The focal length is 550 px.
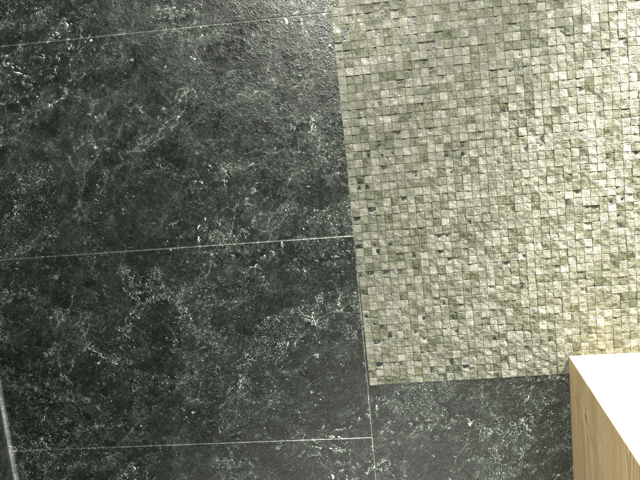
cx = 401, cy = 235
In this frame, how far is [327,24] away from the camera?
1332mm

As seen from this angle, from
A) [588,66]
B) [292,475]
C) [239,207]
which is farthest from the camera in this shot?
[292,475]

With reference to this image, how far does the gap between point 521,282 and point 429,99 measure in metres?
0.51

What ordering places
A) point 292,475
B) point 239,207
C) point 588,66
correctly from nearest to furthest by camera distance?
point 588,66, point 239,207, point 292,475

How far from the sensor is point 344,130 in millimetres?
1363

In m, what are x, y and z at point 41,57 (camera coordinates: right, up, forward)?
(-0.92, 0.46, 1.39)

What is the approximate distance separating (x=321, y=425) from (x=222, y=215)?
622mm

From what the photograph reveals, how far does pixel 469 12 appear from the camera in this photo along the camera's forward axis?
1.30 m

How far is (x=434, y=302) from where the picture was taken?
141cm

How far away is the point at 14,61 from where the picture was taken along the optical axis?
4.60ft

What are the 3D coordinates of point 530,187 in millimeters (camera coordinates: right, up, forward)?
(318, 119, 1351)

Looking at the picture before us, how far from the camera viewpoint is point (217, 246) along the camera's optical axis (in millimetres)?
1430

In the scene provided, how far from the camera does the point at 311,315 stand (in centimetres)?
144

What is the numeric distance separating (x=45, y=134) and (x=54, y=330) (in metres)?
0.53

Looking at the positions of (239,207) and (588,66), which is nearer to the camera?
(588,66)

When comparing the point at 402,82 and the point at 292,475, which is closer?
the point at 402,82

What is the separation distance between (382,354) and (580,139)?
2.42 feet

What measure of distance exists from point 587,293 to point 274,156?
861 mm

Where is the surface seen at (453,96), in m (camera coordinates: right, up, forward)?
(0.13, 0.34, 1.33)

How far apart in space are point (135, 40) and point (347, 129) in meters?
0.58

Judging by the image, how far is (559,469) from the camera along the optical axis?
144cm

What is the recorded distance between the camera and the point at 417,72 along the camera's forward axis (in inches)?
52.4

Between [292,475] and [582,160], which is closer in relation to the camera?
[582,160]
